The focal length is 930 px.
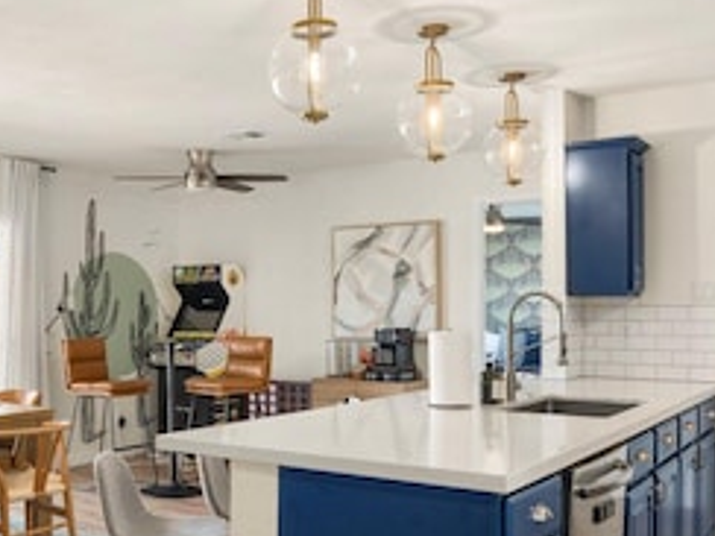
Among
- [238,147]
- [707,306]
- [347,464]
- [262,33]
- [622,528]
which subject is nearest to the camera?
[347,464]

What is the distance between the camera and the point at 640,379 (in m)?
5.08

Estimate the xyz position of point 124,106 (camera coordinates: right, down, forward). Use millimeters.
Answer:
(-1300, -893, 5103)

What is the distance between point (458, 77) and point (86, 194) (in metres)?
3.77

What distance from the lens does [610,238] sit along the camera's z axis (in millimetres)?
4903

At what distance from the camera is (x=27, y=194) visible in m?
6.63

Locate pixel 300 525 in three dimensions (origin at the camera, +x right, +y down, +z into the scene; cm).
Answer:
(-15, 67, 238)

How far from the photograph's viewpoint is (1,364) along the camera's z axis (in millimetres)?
6348

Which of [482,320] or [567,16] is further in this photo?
[482,320]

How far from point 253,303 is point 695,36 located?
4.53m

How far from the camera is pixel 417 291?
7254 millimetres

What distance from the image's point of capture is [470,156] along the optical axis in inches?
282

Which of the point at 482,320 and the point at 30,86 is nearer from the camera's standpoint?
the point at 30,86

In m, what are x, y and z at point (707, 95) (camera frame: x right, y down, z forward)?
(1.66, -0.82, 5.08)

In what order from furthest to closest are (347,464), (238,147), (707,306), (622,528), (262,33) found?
(238,147)
(707,306)
(262,33)
(622,528)
(347,464)

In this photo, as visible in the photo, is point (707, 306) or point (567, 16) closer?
point (567, 16)

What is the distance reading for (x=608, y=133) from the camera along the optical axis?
5340 millimetres

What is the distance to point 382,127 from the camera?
6077 mm

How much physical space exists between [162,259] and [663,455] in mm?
5320

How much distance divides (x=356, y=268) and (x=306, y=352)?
2.77ft

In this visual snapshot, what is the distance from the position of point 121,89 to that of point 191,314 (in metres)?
3.72

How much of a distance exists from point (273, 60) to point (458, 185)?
4472 millimetres

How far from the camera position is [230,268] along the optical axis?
317 inches
